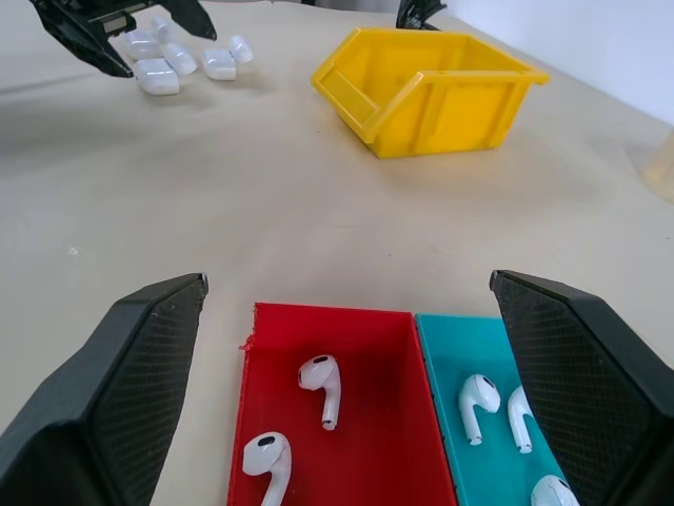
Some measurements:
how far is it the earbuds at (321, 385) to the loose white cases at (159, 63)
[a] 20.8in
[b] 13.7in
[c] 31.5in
[b] 13.7in
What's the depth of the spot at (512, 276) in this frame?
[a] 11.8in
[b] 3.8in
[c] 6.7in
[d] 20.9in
[b] 3.8in
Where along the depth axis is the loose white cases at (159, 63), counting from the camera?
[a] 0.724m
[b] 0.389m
[b] 0.389m
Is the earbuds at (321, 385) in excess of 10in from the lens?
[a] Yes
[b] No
[b] No
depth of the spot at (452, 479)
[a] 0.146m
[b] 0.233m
[a] 0.146m
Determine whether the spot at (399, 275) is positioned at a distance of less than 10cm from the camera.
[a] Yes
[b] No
[b] No
